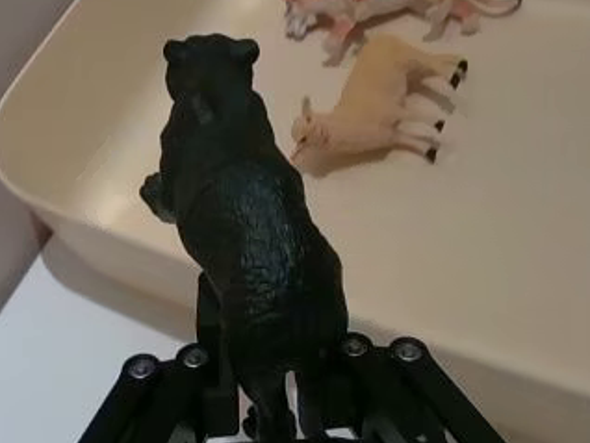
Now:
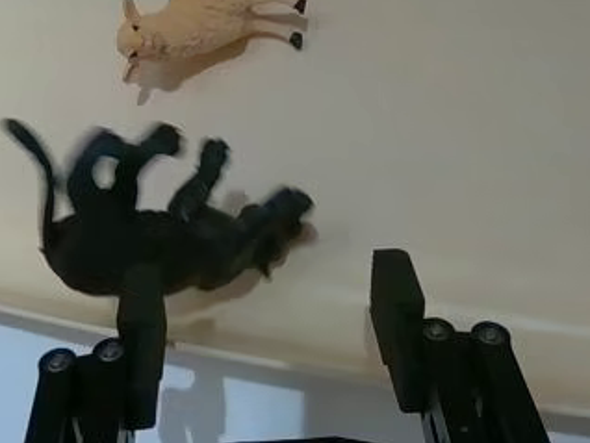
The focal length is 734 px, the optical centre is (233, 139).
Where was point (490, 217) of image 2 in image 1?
[568, 319]
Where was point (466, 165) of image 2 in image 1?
[554, 276]
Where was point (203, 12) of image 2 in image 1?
[362, 116]
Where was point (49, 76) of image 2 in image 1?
hidden
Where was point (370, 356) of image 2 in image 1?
hidden
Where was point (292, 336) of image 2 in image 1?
hidden
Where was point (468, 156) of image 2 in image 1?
[556, 270]
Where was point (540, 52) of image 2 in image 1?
out of view
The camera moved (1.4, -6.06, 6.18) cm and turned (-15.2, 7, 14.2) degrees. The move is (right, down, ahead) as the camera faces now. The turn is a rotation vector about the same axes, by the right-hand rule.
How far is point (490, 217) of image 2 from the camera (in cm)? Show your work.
In image 1: (568, 319)
Lens distortion: small
Without the rotation = (568, 319) rotated by (15.2, -7, -14.2) degrees = (469, 48)
Parallax in y = 48 - 217 = -169 px
Pixels from centre = 48 - 139 = -91 px
Depth = (focal length * move down - pixels from centre * move ahead) / parallax = (734 * (-6.06) - (-91) * 6.18) / (-169) = (-4448.04 - (-562.38)) / (-169) = -3885.66 / (-169) = 23.0 cm
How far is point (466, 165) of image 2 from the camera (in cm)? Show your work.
In image 1: (554, 276)
Lens distortion: small
Without the rotation = (554, 276) rotated by (15.2, -7, -14.2) degrees = (451, 11)
Parallax in y = 11 - 165 = -154 px
Pixels from centre = 11 - 139 = -128 px
Depth = (focal length * move down - pixels from centre * move ahead) / parallax = (734 * (-6.06) - (-128) * 6.18) / (-154) = (-4448.04 - (-791.04)) / (-154) = -3657 / (-154) = 23.7 cm
